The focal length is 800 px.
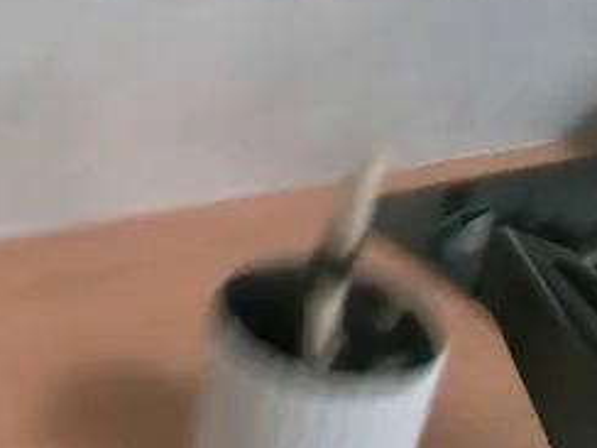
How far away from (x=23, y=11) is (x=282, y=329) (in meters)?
0.521

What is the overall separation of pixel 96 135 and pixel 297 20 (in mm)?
309

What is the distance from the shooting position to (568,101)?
155.7 centimetres

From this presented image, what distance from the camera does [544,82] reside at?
1.482 meters

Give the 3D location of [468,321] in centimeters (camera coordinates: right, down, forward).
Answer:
(18.4, 11.2, 94.6)

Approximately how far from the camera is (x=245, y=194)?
1.168 meters

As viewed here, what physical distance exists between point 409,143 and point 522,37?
0.245 metres

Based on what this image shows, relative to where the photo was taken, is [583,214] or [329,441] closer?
[329,441]

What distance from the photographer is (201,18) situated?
99.2 cm

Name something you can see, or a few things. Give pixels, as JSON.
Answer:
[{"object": "handle", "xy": [348, 248]}]

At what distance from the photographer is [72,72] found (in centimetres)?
91.3

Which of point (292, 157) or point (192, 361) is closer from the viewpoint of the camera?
point (192, 361)

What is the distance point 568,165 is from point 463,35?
33.1 centimetres

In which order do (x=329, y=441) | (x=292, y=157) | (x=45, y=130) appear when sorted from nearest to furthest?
(x=329, y=441) < (x=45, y=130) < (x=292, y=157)

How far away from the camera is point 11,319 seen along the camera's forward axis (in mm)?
774

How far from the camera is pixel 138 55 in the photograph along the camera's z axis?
0.958 meters

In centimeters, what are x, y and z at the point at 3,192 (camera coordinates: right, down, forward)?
(-35.8, -4.1, 92.8)

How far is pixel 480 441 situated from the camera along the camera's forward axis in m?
0.757
